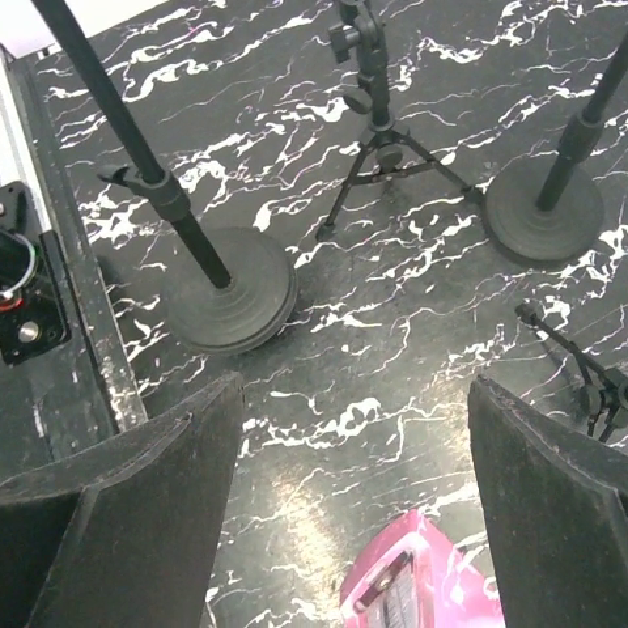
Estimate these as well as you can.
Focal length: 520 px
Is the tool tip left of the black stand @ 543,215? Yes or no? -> yes
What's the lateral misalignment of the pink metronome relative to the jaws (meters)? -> right: 0.033 m
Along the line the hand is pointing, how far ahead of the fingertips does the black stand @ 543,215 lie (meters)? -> 0.290 m
